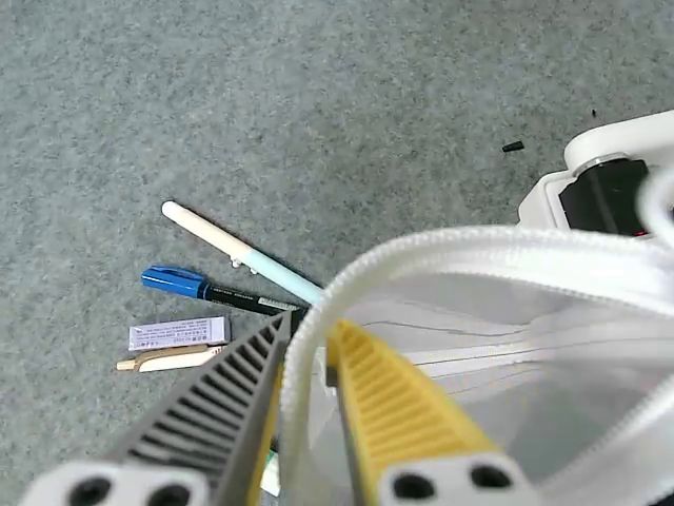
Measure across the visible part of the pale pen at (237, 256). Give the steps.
True span: about 1.6 cm
Endpoints: (232, 265), (245, 244)
Span in the image = sqrt((245 - 232)^2 + (265 - 244)^2) = 25 px
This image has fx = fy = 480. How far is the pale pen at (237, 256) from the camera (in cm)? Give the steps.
Depth = focal length * true span / span in the image = 480 * 1.6 / 25 = 30.7 cm
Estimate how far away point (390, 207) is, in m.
0.310
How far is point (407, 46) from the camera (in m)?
0.338
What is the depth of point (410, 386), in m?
0.100
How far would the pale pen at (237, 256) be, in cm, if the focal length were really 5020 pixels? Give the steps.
Depth = focal length * true span / span in the image = 5020 * 1.6 / 25 = 321.3 cm
